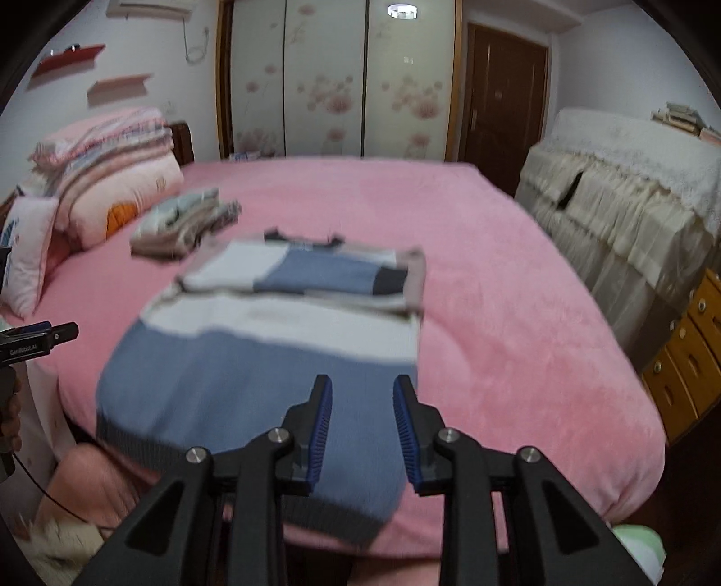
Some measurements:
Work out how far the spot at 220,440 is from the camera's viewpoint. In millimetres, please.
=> 228 millimetres.
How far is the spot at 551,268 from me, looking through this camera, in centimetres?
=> 50.6 centimetres.
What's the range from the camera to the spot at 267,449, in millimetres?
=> 70 millimetres.
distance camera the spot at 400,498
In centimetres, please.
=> 20.5 centimetres.
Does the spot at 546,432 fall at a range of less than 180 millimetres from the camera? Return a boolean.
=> False
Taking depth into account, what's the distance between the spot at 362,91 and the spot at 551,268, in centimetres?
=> 205.6 centimetres.
